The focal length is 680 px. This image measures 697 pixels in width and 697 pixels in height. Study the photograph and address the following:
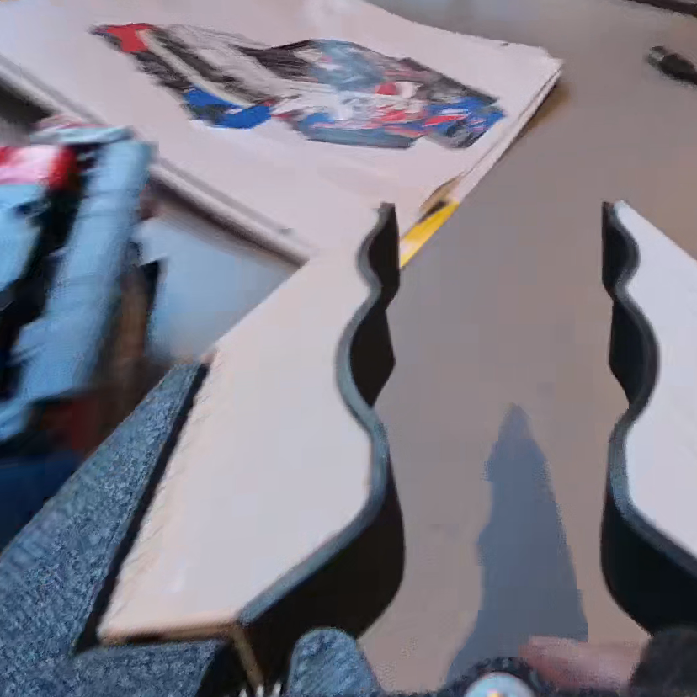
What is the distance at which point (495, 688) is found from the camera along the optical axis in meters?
0.055

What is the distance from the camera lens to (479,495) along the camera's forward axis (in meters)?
0.201

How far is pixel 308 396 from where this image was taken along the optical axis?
9.1cm

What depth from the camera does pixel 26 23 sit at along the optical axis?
1.128ft

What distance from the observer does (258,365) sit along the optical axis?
3.84 inches

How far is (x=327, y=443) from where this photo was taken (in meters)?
0.084

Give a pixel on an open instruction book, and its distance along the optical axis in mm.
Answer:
[223,67], 352 mm

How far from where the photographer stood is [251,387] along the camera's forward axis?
9.4 cm

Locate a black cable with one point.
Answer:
(691, 71)

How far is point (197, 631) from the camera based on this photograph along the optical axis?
6.9 centimetres
